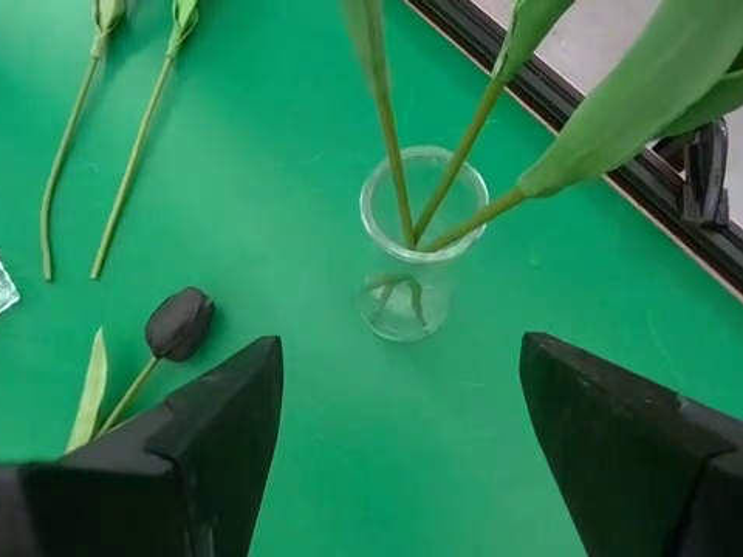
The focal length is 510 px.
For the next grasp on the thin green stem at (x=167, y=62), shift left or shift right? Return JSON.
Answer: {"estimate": "left"}
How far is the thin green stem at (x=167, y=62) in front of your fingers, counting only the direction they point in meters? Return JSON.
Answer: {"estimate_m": 0.326}
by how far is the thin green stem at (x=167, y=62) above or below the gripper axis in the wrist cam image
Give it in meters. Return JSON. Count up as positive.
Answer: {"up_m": 0.074}
